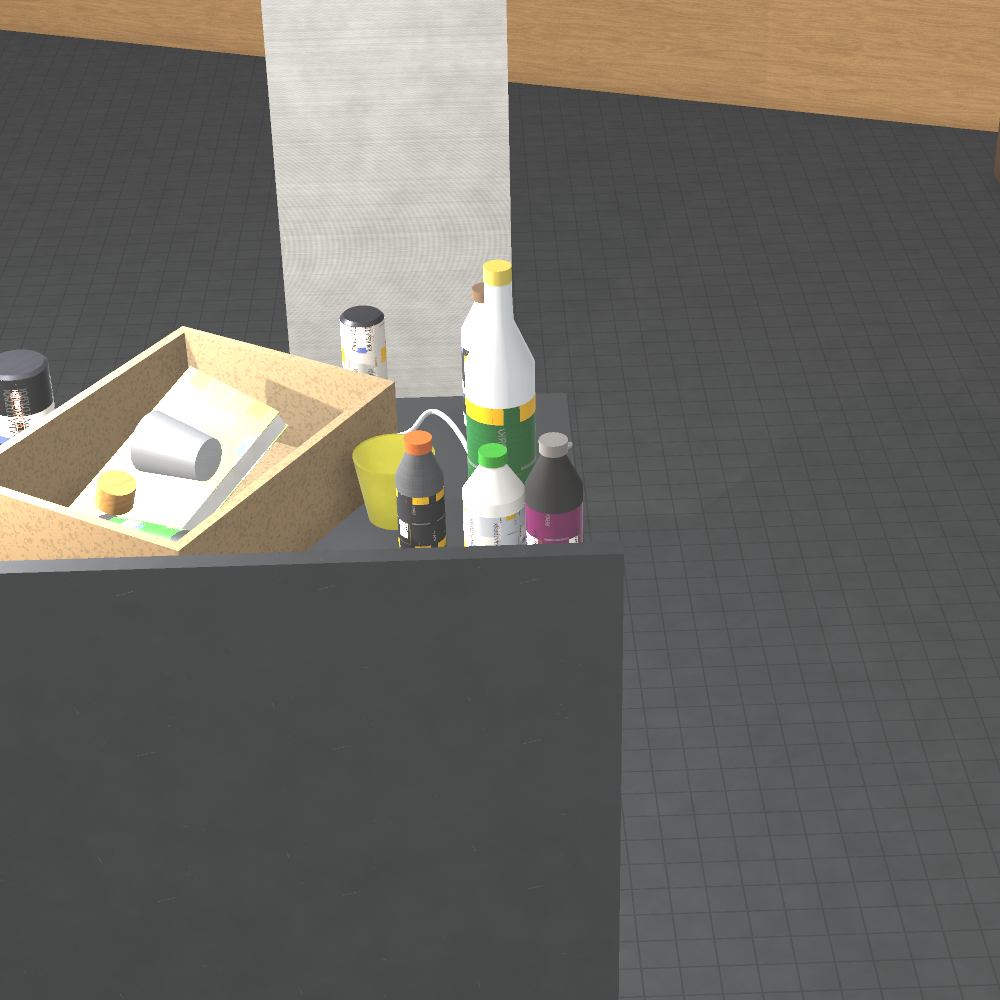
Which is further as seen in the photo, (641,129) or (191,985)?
(641,129)

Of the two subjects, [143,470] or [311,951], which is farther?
[143,470]

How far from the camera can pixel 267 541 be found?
2.222 meters

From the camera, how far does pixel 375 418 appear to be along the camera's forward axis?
2357 millimetres

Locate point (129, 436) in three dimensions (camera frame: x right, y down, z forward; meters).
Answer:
(-0.432, -0.074, 2.447)

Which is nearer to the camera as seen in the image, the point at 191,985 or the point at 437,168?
the point at 191,985

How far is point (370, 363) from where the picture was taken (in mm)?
2498

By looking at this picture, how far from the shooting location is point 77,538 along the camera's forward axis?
2.152 m

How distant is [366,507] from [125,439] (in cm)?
31.5

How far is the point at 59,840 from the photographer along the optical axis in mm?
1985

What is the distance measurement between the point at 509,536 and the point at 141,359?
529 millimetres

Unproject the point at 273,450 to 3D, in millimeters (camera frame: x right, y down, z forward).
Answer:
(-268, -58, 2482)

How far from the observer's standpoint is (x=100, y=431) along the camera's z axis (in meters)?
2.397

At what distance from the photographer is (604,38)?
5398 millimetres

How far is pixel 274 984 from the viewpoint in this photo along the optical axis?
6.854 ft

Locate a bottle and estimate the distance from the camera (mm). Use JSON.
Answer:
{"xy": [500, 379], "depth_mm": 2234}

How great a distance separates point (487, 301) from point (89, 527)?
47.6 cm

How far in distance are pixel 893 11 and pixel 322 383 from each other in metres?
3.121
